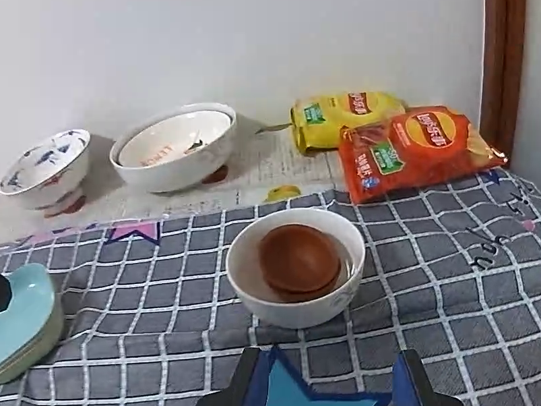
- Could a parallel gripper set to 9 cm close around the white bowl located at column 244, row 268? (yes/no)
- No
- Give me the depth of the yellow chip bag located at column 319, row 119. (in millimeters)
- Approx. 563 mm
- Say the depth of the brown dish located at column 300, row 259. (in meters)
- Approx. 0.370 m
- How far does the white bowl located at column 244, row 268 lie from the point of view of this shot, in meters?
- Approx. 0.368 m
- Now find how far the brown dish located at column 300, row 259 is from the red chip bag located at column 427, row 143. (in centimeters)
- Approx. 22.9 cm
